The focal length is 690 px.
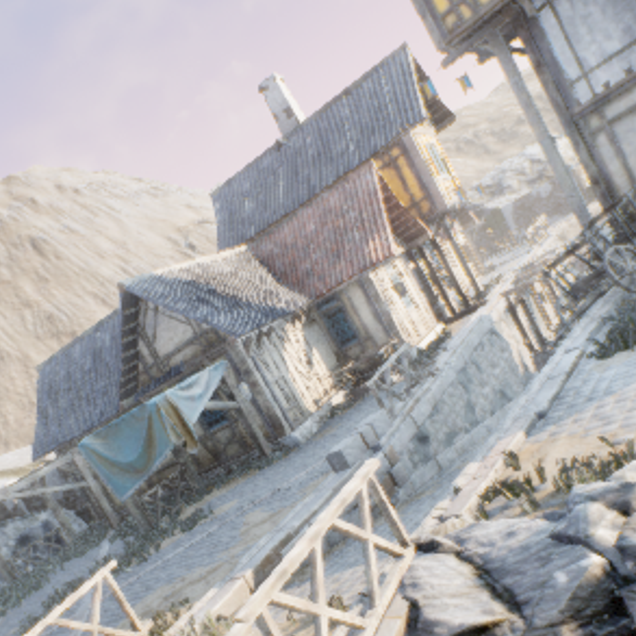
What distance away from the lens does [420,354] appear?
74.8 feet

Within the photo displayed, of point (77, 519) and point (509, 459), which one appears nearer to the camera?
point (509, 459)

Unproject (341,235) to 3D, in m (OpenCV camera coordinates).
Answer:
(0.68, -2.54, 23.83)

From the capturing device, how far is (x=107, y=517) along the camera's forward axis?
2166cm

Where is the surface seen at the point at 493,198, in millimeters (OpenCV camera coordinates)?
(15103, -9871, 65465)

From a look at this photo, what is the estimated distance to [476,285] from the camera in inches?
1205

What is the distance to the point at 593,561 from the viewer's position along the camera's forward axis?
560 centimetres

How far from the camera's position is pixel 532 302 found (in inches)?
1288

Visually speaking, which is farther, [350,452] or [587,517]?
[350,452]

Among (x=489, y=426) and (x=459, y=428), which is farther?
(x=489, y=426)

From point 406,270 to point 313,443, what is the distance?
33.1ft

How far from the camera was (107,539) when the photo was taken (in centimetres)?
2079

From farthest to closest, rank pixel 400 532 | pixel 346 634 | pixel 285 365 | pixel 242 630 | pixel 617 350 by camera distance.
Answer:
1. pixel 285 365
2. pixel 617 350
3. pixel 400 532
4. pixel 346 634
5. pixel 242 630

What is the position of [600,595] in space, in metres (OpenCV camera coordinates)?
(2.28, 2.27, 5.57)

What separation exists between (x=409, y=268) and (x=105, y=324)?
1134 cm

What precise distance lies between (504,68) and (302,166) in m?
12.2

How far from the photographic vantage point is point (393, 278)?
24878 mm

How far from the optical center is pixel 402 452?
1405 cm

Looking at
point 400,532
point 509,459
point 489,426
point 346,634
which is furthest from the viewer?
point 489,426

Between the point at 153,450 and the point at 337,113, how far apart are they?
17688mm

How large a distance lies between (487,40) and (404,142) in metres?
8.64

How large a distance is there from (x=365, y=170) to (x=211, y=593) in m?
17.3

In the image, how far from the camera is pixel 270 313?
20.8m
